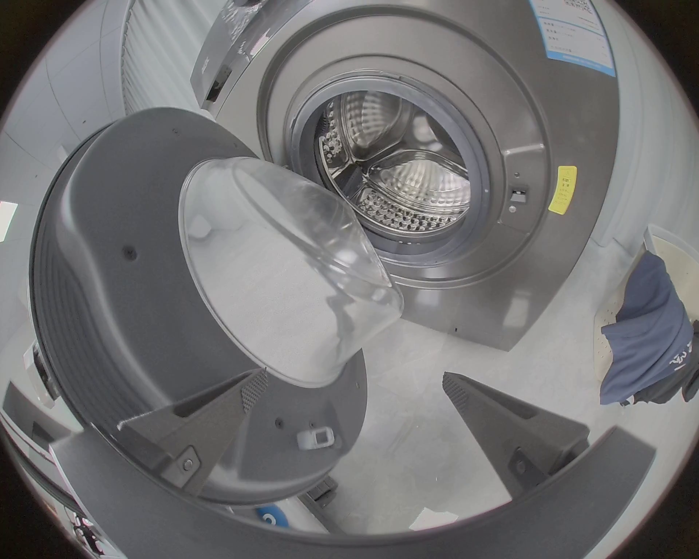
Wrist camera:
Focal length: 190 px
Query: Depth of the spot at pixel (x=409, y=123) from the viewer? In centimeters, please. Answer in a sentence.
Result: The z-distance from the camera to the spot at pixel (x=409, y=123) is 36.8 centimeters.
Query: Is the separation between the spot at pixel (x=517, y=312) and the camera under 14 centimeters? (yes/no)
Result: no
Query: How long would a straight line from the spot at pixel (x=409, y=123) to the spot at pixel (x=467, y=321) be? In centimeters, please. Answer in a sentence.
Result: The vector from the spot at pixel (x=409, y=123) to the spot at pixel (x=467, y=321) has a length of 49.6 centimeters.
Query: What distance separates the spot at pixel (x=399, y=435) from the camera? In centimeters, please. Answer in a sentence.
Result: Measured from the camera, the spot at pixel (x=399, y=435) is 41.0 centimeters away.
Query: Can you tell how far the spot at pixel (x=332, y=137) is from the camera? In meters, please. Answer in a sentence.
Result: The spot at pixel (x=332, y=137) is at a depth of 0.474 meters.
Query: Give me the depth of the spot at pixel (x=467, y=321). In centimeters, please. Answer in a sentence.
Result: The spot at pixel (x=467, y=321) is at a depth of 39.9 centimeters.
